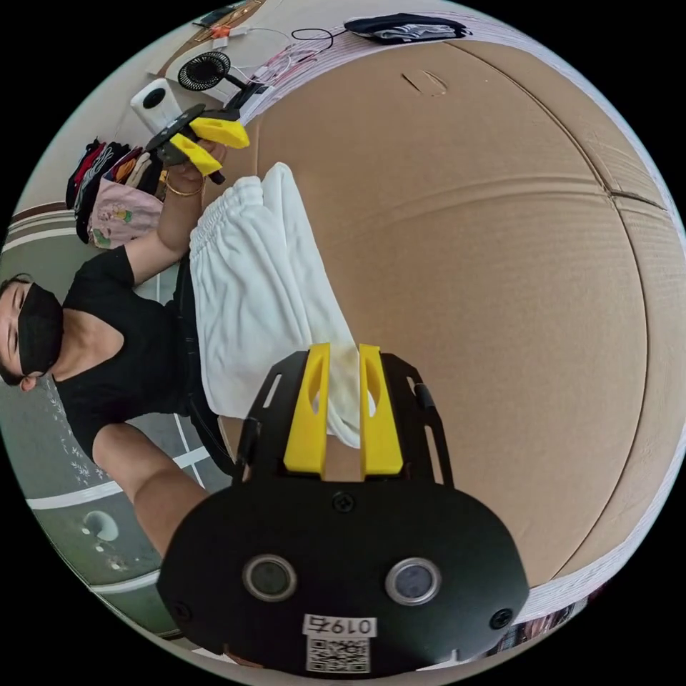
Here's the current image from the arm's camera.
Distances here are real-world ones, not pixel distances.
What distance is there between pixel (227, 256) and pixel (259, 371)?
37.1 centimeters
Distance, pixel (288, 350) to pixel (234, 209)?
48.4 centimeters
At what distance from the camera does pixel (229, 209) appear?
46.0 centimeters
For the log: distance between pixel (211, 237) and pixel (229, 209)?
14.3 centimeters
